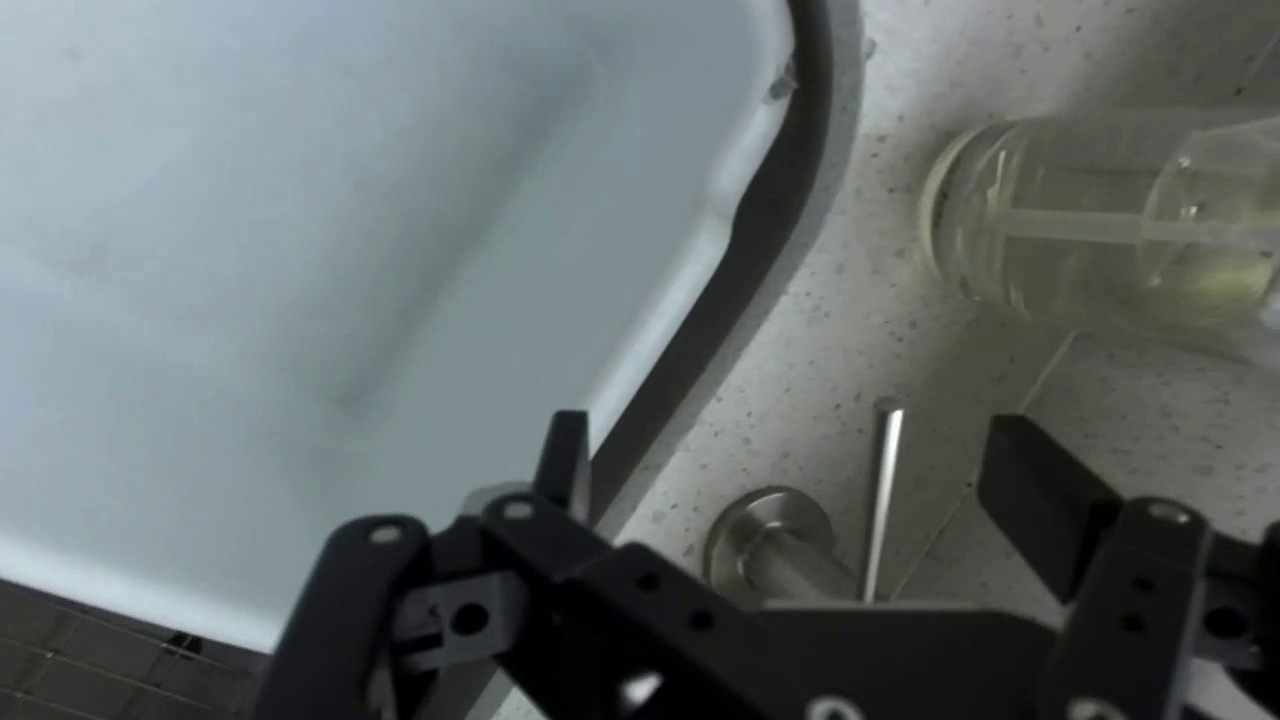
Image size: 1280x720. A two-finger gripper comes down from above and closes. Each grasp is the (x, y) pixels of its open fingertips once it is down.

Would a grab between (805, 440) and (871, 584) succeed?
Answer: Yes

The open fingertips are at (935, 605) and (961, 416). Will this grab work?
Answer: No

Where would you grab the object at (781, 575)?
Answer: [[776, 465], [848, 598]]

